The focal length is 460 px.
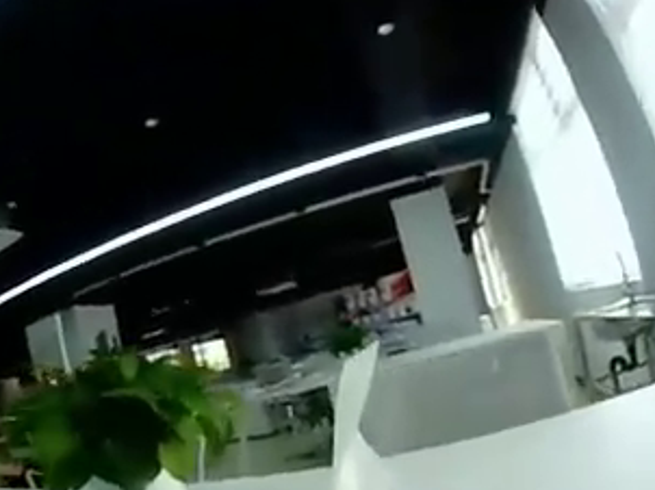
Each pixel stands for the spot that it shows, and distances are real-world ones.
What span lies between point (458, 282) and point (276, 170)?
2.211 m

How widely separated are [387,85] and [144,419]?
305.0cm

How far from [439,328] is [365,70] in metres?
2.704

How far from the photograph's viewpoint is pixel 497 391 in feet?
2.716

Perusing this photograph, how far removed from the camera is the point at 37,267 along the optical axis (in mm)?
3961

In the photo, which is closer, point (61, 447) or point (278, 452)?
point (61, 447)

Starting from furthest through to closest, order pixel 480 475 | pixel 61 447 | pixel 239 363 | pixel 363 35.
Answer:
pixel 239 363, pixel 363 35, pixel 480 475, pixel 61 447

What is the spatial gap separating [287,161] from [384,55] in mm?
1306

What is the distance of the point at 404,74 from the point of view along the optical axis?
3.100 meters

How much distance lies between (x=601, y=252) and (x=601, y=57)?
1.267 meters

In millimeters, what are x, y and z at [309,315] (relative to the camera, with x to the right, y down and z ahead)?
(-190, 720, 4673)

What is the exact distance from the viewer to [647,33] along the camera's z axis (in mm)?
1374

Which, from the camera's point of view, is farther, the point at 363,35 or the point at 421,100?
the point at 421,100

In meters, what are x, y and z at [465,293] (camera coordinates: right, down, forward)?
(1.419, 0.491, 4.576)

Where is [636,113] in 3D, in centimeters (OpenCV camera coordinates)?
(135.6, -62.9, 165.8)

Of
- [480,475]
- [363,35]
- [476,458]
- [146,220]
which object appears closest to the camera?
[480,475]

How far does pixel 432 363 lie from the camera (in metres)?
0.908

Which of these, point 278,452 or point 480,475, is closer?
point 480,475

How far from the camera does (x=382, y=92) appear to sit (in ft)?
10.679

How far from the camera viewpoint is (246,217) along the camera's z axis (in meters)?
4.463

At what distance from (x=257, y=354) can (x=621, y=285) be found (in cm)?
346.2

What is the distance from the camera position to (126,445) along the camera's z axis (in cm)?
52.6

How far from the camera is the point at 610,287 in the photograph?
8.092ft
